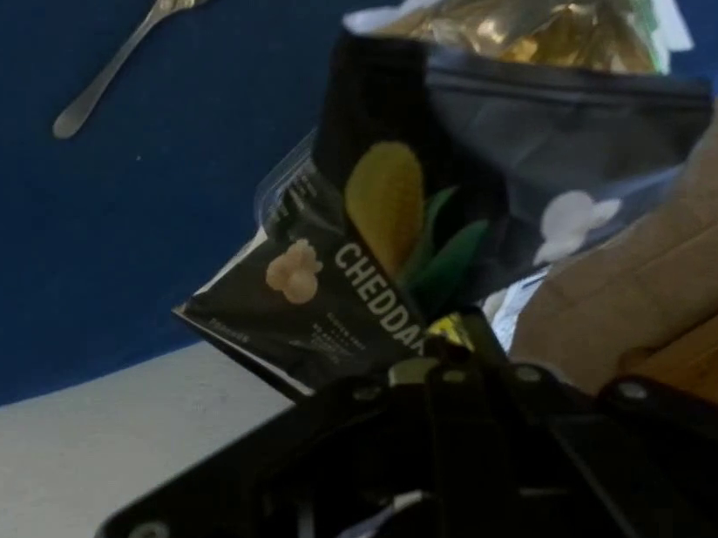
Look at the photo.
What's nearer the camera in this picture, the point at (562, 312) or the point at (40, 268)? Pretty sure it's the point at (40, 268).
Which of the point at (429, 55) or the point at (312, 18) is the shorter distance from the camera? The point at (429, 55) is nearer.
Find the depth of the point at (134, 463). Somewhere near 0.678 meters.
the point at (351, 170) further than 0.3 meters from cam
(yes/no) no
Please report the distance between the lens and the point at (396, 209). The point at (396, 209) sits about 0.141 meters away.
